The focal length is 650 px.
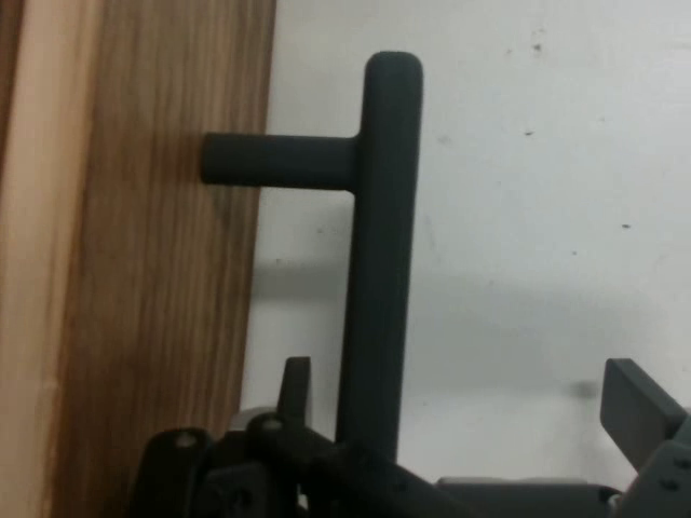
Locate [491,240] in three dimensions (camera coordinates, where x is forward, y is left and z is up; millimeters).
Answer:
(219, -49, 6)

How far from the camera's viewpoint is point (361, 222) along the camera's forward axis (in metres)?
0.146

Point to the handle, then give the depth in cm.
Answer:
(383, 236), 14.4 cm

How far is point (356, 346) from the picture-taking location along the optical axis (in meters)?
0.144

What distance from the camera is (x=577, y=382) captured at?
0.208 m

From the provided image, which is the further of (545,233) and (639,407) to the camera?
(545,233)

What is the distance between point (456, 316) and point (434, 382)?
0.075 feet

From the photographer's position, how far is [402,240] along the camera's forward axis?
0.474 feet

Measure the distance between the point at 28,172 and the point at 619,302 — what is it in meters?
0.175

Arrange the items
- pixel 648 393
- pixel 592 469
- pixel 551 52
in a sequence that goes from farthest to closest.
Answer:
pixel 551 52 → pixel 592 469 → pixel 648 393

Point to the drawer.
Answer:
(161,325)

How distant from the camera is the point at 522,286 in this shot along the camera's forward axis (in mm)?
215

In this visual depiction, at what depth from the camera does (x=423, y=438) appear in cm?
21.3

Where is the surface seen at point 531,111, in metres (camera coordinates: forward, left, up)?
(0.223, -0.063, 0.050)

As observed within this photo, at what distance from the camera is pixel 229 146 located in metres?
0.165

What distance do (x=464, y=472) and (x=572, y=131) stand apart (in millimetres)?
118

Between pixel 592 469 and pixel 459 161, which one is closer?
pixel 592 469

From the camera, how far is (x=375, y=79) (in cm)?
14.8

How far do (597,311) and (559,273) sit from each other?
0.017 metres
